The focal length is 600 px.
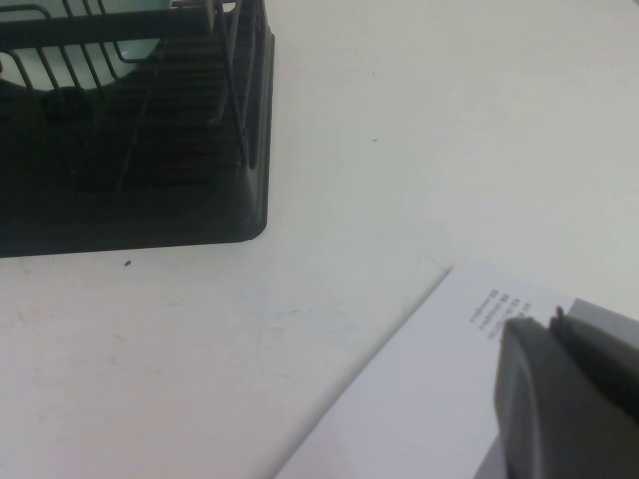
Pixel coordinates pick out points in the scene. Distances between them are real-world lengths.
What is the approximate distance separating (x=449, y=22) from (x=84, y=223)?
1.222 feet

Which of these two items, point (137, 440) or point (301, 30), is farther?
point (301, 30)

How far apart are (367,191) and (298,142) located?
7.4 cm

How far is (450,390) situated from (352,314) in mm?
63

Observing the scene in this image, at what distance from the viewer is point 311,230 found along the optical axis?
35.0 cm

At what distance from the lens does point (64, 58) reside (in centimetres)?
36.5

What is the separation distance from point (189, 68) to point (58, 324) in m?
0.239

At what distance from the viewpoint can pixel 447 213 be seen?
356 millimetres

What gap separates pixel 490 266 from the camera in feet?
1.033

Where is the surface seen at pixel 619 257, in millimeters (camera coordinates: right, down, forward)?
(162, 6, 321)

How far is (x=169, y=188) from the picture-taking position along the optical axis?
35.1cm

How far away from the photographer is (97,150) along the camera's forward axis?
1.235 ft

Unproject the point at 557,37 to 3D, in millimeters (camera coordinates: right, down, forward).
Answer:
(207, -176, 512)

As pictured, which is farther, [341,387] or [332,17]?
[332,17]

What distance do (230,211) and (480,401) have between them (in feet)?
0.557

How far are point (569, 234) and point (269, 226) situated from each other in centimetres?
16.9

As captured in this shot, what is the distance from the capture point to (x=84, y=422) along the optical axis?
258 millimetres

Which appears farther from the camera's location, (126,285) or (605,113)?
(605,113)

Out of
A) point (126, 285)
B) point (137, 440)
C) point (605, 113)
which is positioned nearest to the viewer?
point (137, 440)

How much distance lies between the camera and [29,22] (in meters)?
0.289

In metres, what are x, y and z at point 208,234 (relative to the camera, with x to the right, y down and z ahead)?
(-0.058, -0.007, 0.341)

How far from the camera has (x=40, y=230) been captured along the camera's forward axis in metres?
0.343

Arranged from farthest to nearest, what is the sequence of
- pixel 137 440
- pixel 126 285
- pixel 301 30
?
pixel 301 30 > pixel 126 285 > pixel 137 440
